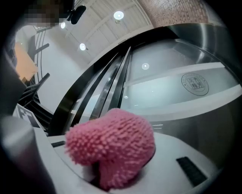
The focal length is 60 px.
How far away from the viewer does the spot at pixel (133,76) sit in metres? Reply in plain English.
About 0.338 m.
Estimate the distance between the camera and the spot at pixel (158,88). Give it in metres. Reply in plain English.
The spot at pixel (158,88) sits about 0.201 m away.
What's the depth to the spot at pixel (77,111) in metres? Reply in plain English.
Approximately 0.267 m.
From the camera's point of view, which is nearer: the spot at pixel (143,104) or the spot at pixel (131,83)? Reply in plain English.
The nearer one is the spot at pixel (143,104).
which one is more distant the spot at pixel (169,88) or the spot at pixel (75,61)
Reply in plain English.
It's the spot at pixel (75,61).
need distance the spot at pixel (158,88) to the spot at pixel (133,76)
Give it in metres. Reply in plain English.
0.183 m or so.
